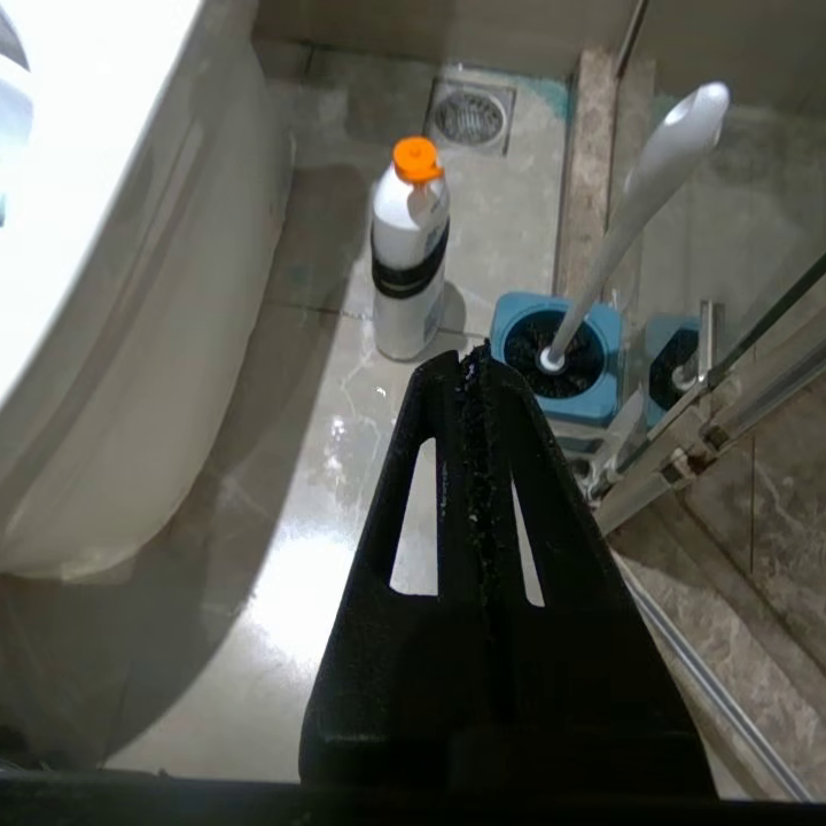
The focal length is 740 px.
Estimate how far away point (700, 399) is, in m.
0.394
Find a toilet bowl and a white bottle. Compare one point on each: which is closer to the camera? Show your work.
Toilet bowl: pixel (36, 345), depth ~ 32.0 cm
White bottle: pixel (410, 264), depth ~ 58.8 cm
Depths: 32.0 < 58.8
Answer: toilet bowl
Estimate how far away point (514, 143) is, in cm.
84.8
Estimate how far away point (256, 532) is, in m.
0.696
